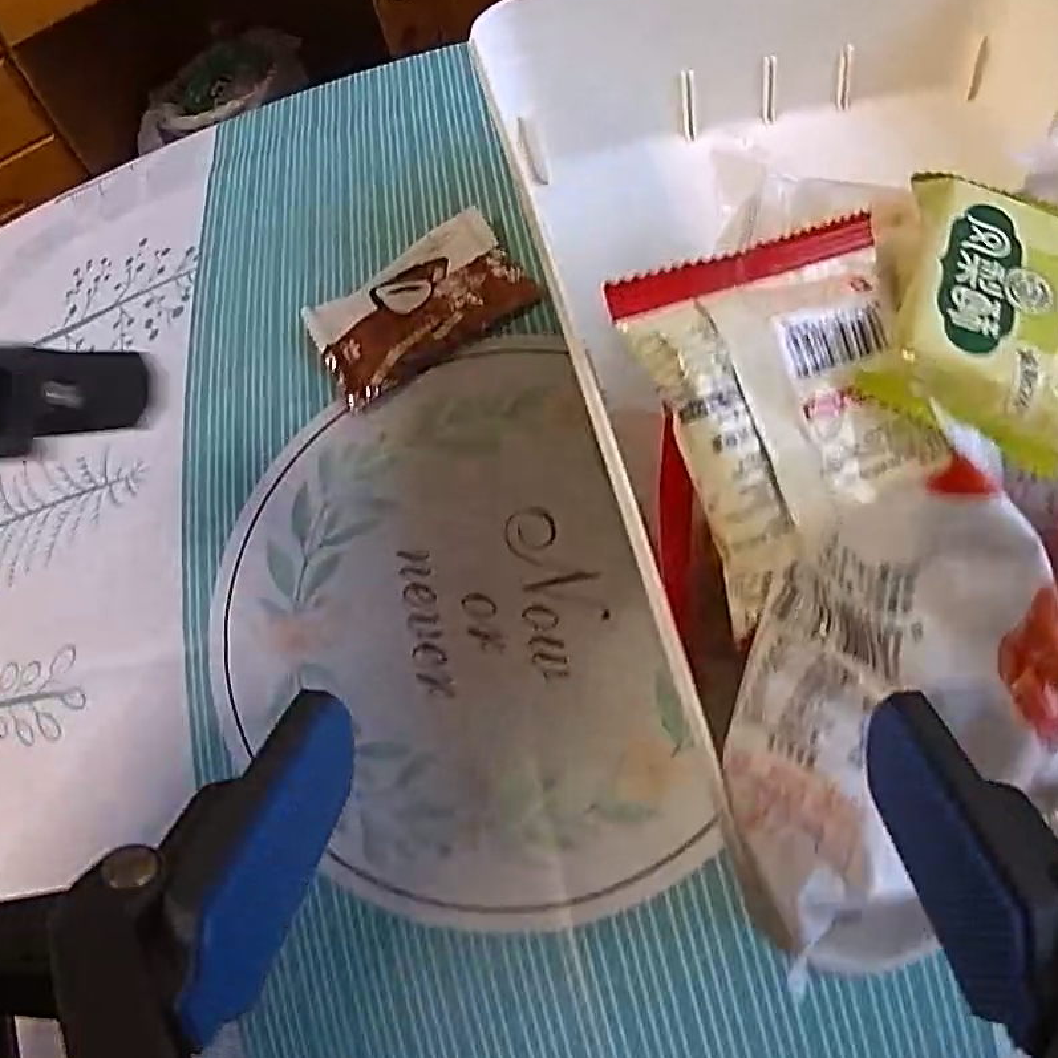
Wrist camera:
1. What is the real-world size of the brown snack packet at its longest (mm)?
85 mm
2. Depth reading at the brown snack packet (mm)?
300 mm
